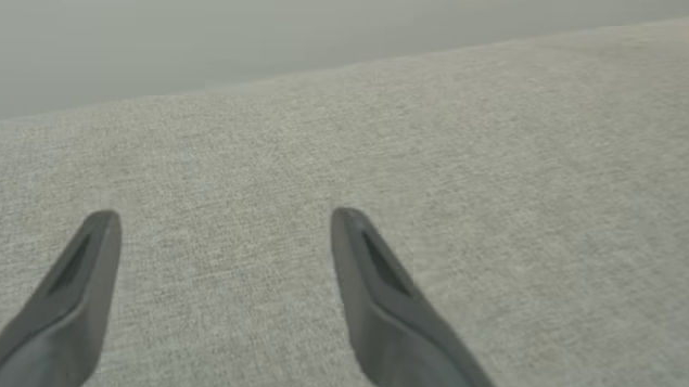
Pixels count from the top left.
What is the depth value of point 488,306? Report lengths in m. 0.157m.
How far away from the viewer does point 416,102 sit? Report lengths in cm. 25.4cm.
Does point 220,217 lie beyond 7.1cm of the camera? Yes.
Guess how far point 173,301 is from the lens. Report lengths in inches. 5.6in.
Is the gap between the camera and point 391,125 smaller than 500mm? Yes.
